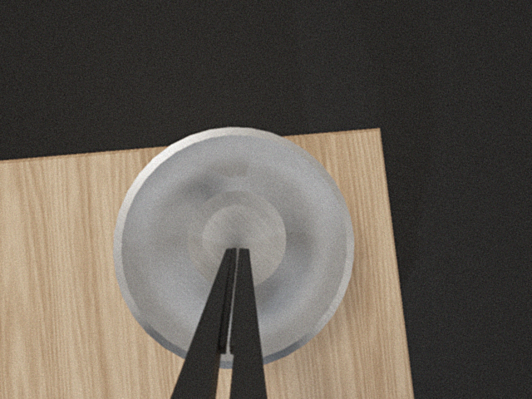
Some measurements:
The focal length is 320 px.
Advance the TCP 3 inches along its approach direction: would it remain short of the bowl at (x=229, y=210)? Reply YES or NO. NO
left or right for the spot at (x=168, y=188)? I'd say left.
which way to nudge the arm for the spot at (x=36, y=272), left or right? That's left.
